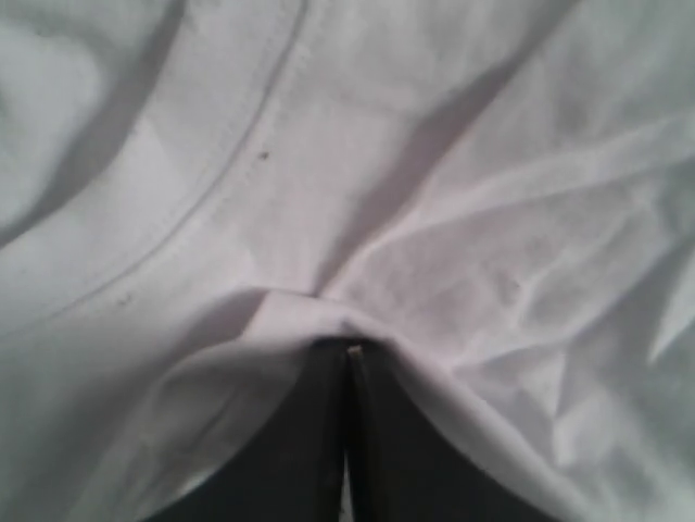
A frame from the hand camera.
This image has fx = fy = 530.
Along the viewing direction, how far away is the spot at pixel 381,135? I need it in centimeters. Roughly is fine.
11

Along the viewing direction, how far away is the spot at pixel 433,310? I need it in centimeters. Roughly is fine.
12

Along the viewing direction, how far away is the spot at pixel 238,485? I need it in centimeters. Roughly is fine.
7

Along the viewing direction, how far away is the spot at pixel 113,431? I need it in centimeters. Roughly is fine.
12

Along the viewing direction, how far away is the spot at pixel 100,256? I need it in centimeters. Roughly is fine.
11

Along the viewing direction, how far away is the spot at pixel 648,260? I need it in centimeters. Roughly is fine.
12

